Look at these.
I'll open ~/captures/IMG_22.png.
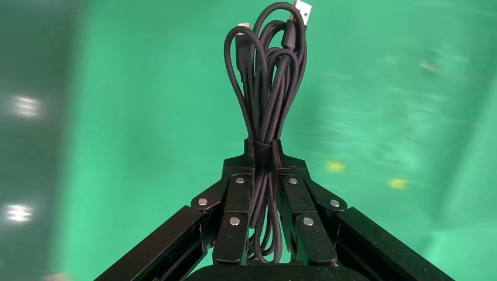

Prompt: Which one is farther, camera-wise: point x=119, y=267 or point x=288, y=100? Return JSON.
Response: {"result": "point x=288, y=100"}

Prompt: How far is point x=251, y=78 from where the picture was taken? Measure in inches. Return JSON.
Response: {"result_in": 5.8}

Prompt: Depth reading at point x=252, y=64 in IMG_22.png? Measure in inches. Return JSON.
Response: {"result_in": 5.7}

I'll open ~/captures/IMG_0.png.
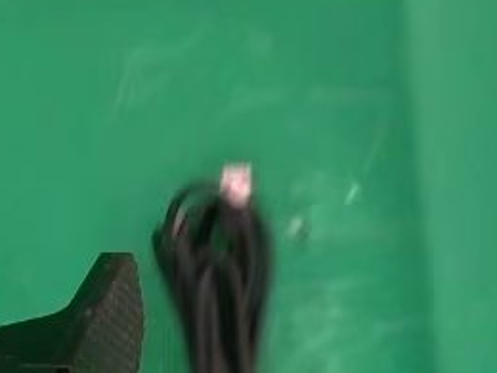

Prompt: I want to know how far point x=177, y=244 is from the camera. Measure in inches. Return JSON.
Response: {"result_in": 12.6}

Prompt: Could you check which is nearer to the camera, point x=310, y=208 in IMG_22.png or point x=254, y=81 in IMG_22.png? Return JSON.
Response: {"result": "point x=310, y=208 in IMG_22.png"}

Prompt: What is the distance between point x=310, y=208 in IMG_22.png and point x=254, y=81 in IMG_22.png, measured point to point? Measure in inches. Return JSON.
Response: {"result_in": 3.1}

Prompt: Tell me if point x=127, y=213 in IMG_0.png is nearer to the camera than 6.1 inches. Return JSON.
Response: {"result": false}

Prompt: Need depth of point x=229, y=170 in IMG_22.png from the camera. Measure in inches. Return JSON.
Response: {"result_in": 5.1}

